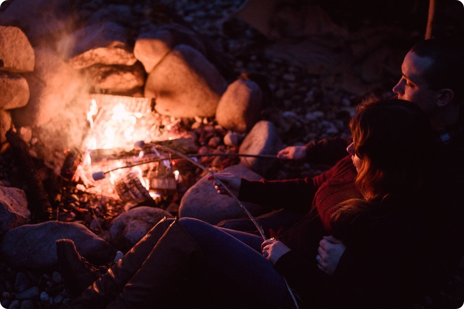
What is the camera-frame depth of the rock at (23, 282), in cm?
271.9
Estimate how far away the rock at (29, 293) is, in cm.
264.6
